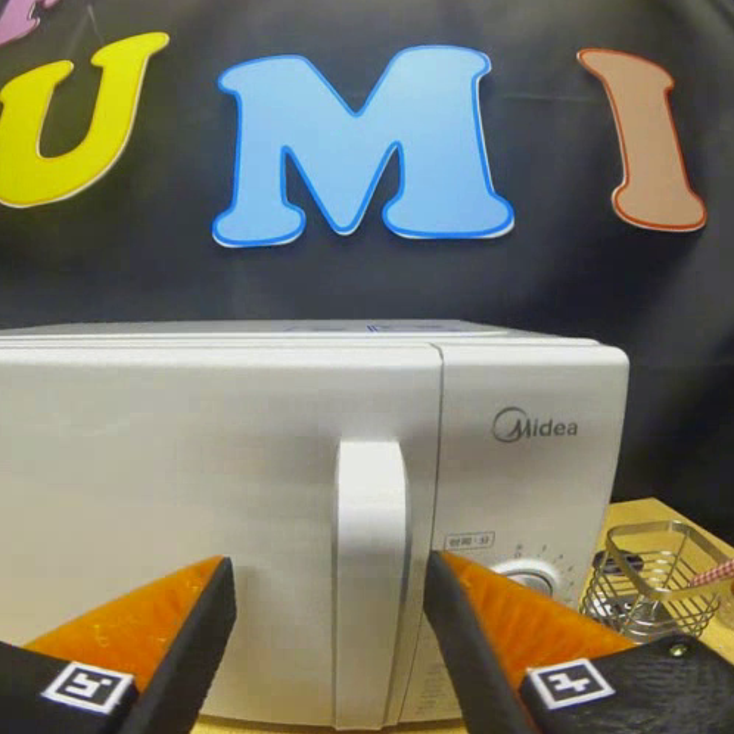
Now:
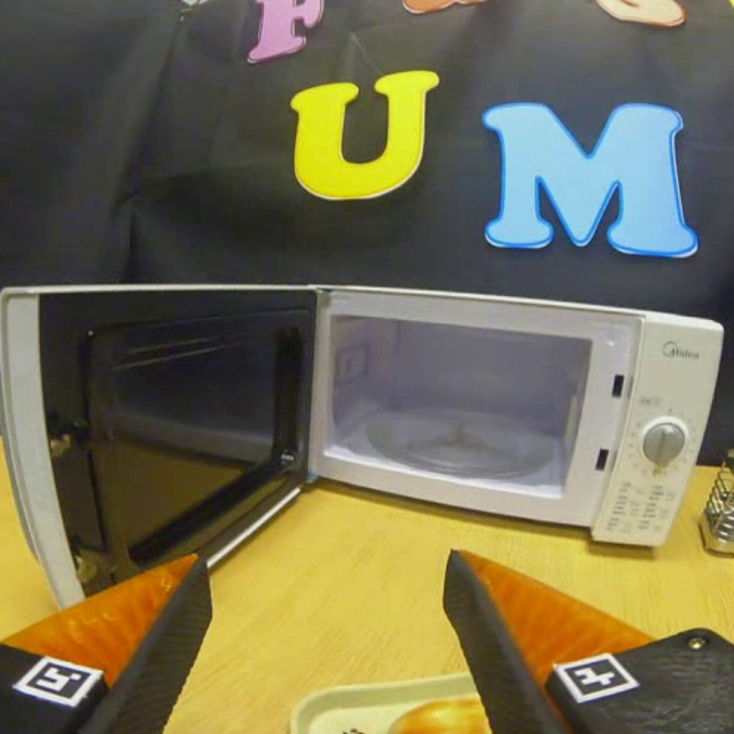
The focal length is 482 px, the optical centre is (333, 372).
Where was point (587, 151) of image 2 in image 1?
[355, 107]
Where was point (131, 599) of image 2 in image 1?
on the gripper
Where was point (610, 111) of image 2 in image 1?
[392, 56]
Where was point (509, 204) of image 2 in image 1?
[245, 187]
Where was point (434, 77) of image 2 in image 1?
[163, 38]
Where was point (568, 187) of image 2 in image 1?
[327, 157]
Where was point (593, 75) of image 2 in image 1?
[374, 20]
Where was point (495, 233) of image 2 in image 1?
[227, 229]
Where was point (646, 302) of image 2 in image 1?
[449, 309]
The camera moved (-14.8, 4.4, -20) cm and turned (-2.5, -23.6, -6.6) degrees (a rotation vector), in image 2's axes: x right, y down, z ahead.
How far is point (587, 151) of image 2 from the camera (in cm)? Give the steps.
Match in image 1: (355, 107)
Lens distortion: too large to triangulate
Depth by eye ≈ 60.4 cm
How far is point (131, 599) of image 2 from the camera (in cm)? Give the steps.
Match in image 1: it moves with the camera, so can't triangulate
Depth by eye ≈ 10.6 cm
